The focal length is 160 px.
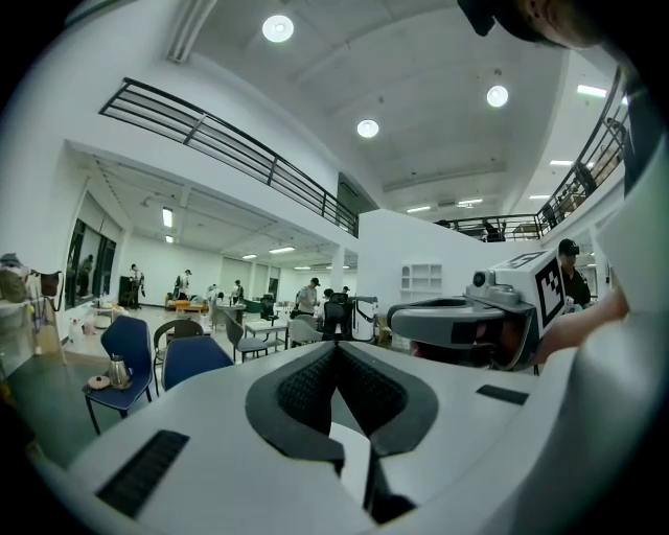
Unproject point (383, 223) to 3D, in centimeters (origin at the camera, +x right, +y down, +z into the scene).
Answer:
(152.1, -138.6, 487.3)

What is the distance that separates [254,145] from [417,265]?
476.3 cm

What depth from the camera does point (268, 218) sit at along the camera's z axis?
3399mm

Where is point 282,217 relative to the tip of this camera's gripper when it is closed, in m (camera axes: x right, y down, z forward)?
(-1.053, -1.009, 2.856)

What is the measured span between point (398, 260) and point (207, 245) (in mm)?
7306

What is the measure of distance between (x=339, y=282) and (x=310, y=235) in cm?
157.0

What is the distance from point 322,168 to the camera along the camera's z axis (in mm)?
4464

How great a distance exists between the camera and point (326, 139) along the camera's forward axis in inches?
161.61

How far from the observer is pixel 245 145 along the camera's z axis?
234.3 centimetres

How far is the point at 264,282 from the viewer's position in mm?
7400

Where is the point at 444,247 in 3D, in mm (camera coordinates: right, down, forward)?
(2877, -503, 3685)

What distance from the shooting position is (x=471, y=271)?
126.20 inches

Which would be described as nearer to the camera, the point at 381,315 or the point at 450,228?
the point at 381,315

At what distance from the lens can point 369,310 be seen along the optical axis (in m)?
3.332

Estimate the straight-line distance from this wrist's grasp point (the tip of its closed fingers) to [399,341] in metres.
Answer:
3.844

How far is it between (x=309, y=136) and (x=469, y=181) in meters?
7.450

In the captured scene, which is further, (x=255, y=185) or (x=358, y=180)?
(x=358, y=180)

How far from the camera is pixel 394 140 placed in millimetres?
4729

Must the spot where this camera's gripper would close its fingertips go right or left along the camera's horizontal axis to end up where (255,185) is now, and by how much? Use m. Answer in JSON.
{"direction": "left", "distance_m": 1.427}

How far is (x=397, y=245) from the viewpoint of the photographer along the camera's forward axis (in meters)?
4.418

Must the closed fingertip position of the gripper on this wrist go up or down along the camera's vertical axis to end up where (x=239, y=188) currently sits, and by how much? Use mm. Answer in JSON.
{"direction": "up", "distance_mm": 1336}

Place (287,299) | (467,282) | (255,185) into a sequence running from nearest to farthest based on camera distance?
(255,185)
(467,282)
(287,299)

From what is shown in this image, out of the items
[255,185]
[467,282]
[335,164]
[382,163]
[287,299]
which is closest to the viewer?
[255,185]

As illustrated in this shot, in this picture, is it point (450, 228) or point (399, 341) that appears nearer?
point (399, 341)

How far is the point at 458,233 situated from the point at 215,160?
5473mm

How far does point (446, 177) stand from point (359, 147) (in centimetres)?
430.5

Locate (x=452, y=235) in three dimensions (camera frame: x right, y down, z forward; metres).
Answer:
(3.112, -0.818, 3.644)
